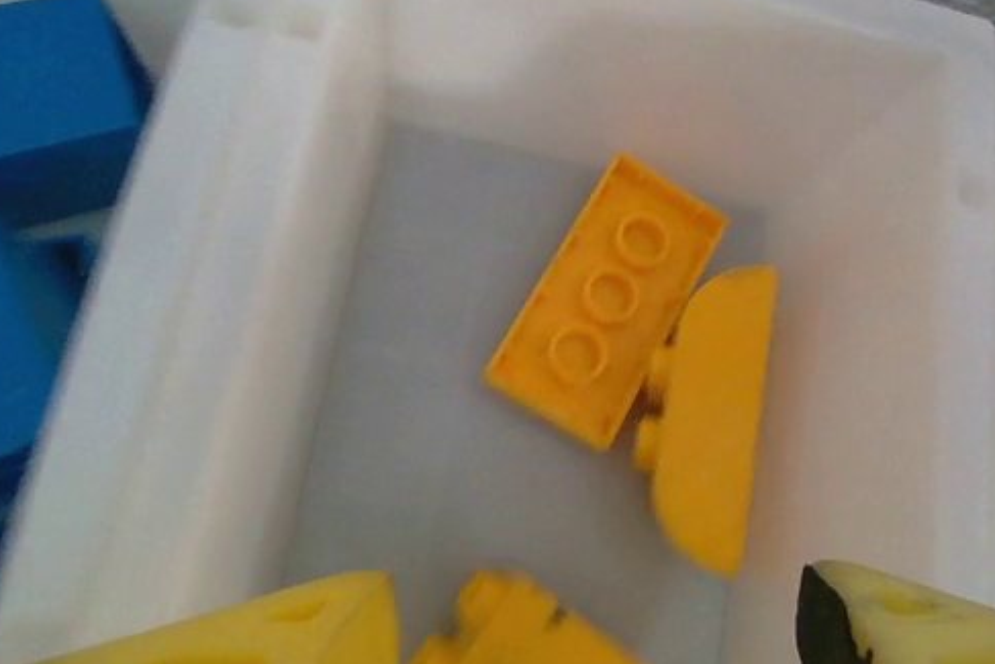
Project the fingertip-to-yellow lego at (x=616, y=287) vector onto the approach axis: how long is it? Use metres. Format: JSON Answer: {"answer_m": 0.100}
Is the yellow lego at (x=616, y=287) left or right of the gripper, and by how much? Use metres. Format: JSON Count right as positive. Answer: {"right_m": 0.005}
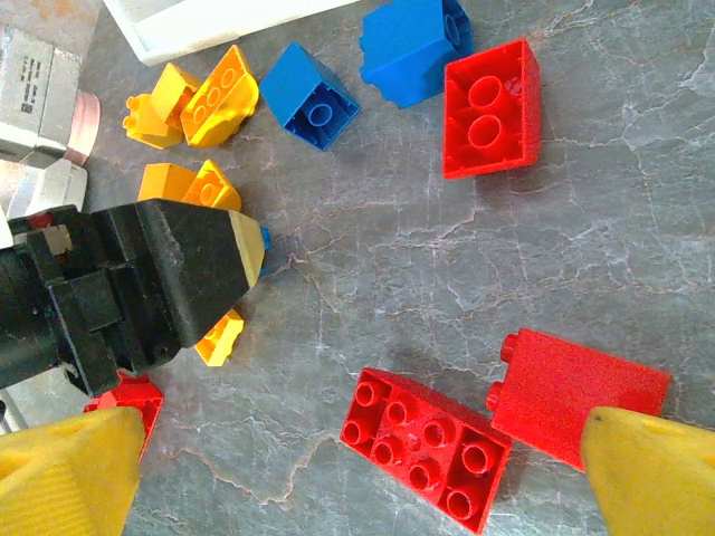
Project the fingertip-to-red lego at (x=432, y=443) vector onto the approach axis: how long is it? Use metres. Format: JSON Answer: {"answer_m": 0.039}
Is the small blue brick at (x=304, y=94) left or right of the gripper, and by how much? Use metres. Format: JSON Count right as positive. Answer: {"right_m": -0.028}
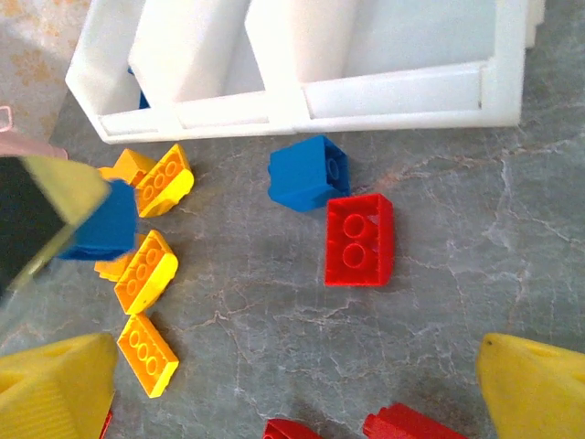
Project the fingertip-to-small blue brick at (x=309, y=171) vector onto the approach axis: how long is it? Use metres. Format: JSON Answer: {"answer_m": 0.127}
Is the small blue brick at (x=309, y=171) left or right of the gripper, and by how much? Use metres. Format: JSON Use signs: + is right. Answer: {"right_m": 0.007}
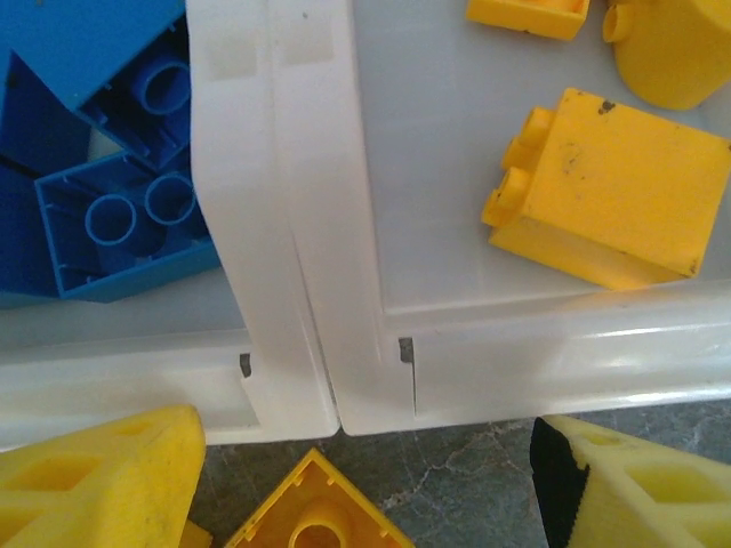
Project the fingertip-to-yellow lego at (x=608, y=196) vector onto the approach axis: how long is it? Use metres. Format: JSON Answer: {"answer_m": 0.025}
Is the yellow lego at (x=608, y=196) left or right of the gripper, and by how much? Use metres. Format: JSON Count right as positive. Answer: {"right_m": 0.052}
